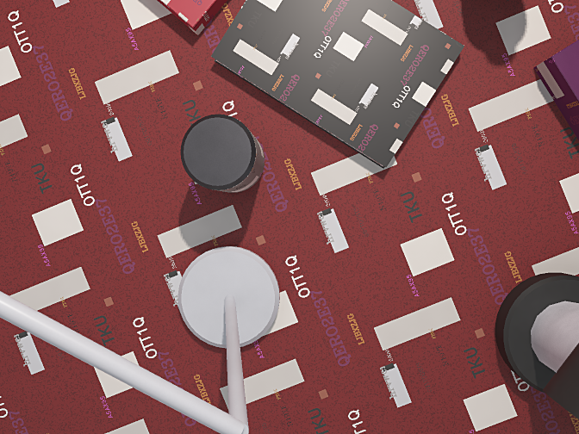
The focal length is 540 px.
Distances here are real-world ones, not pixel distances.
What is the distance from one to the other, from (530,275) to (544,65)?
0.773 feet

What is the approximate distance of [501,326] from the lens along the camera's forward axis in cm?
60.3

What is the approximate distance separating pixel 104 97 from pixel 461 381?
53.3cm

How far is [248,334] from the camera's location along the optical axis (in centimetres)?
61.8

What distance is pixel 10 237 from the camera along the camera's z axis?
0.644m

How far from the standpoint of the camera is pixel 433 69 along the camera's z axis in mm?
601

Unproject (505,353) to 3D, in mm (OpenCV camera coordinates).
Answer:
(239, 151, 598)

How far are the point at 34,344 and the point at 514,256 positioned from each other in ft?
1.889

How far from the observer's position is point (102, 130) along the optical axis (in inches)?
25.10

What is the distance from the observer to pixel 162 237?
0.637 metres

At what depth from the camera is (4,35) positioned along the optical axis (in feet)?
2.098

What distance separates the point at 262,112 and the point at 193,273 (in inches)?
7.98

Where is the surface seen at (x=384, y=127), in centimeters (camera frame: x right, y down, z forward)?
(10.7, -10.1, 60.4)

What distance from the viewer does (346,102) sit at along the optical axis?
605 mm
